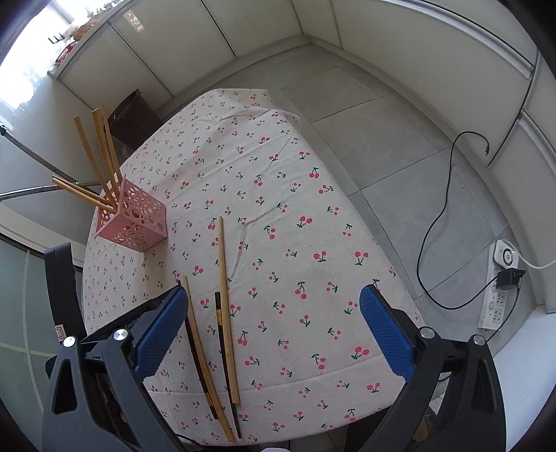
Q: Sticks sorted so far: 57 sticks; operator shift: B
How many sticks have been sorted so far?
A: 57 sticks
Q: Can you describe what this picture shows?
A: A black two-fingered gripper is held over a table with a patterned cloth, where light and dark sticks lie near a pink basket holding more sticks.
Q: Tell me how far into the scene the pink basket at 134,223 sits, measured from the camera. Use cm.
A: The camera's distance to the pink basket at 134,223 comes out to 25.0 centimetres.
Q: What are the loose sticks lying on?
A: They are lying on a table covered with a white cloth that has a small reddish floral pattern.
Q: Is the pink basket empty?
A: No, there are several sticks in it.
